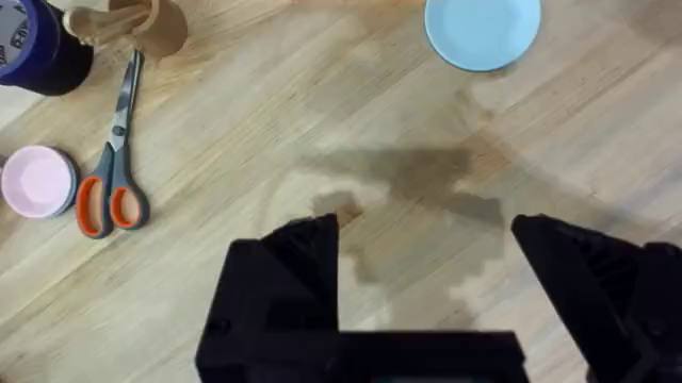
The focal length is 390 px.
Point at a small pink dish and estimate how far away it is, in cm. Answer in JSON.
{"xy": [37, 181], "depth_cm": 42.9}
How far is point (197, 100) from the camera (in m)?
0.43
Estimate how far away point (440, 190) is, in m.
0.40
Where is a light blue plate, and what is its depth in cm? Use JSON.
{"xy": [482, 29], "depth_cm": 39.7}
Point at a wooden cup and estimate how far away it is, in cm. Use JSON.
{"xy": [140, 22], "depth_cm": 37.9}
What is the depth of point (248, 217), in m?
0.42
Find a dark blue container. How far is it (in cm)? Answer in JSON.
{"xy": [32, 48], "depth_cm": 36.5}
